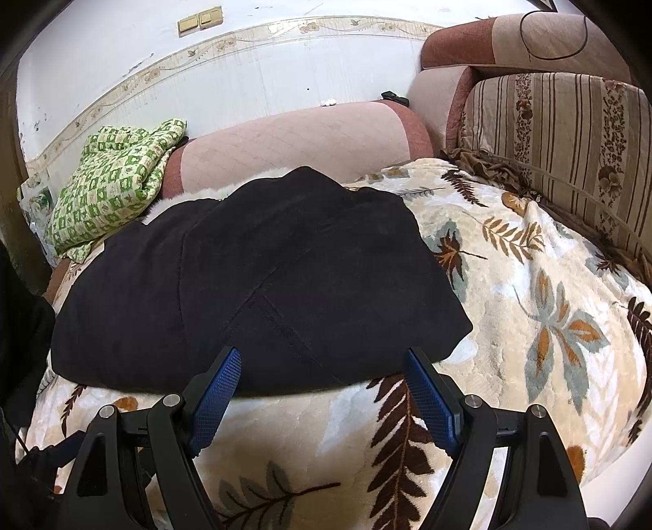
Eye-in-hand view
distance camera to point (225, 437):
15.9 cm
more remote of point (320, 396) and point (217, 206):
point (217, 206)
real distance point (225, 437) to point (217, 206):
21.1 cm
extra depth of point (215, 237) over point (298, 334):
3.1 cm
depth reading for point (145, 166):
48.1 cm
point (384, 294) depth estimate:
18.3 cm
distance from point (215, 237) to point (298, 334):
10.8 cm
